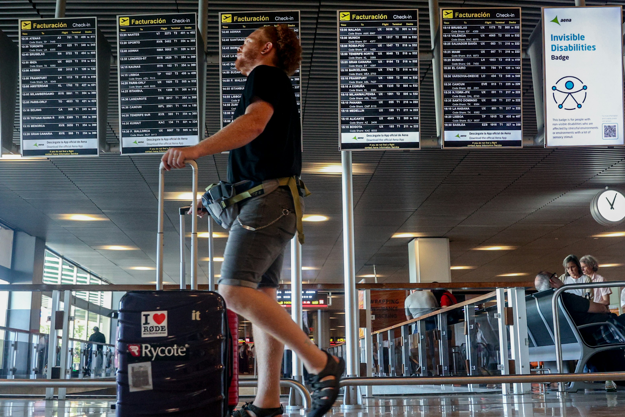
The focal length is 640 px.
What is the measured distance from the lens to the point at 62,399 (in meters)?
5.93

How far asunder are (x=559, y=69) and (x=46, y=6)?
415cm

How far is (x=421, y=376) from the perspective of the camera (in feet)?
12.1

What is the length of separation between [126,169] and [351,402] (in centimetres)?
663

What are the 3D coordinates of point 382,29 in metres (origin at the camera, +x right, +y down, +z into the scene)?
(0.49, -1.26, 4.53)

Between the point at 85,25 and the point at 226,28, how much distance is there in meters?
1.00

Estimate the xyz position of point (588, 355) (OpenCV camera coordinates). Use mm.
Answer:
(2219, 1180, 5045)

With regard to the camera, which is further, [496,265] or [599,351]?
[496,265]

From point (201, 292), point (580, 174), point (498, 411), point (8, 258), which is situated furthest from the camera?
point (8, 258)

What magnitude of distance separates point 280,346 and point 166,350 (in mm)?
593

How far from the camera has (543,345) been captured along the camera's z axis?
583 cm

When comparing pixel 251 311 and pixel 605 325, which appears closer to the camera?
pixel 251 311

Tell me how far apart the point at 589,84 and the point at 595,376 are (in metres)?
1.93

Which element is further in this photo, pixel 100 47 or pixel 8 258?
pixel 8 258

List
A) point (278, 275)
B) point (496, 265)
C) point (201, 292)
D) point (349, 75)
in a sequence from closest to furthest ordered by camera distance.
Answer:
1. point (201, 292)
2. point (278, 275)
3. point (349, 75)
4. point (496, 265)

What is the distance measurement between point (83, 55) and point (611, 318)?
4535mm

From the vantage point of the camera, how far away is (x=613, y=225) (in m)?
14.2

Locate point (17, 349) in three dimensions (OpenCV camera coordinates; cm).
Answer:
(-320, 153, 708)

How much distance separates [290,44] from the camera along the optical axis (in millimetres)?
2820

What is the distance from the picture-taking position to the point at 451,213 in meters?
12.8

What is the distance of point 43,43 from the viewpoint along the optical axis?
4591 millimetres

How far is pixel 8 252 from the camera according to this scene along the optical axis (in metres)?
14.2

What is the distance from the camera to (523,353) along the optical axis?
5.43m
